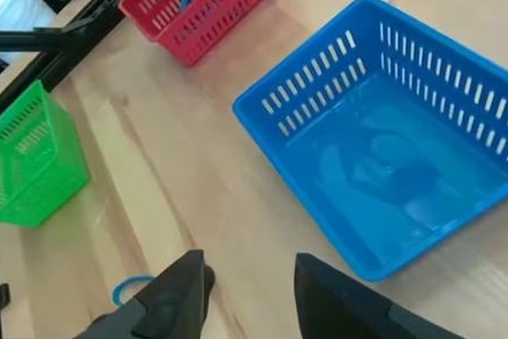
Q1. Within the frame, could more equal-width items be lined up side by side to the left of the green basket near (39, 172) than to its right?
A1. No.

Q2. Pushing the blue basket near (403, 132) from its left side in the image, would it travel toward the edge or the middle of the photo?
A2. The edge.

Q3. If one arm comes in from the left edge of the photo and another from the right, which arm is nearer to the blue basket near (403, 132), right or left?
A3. Right.

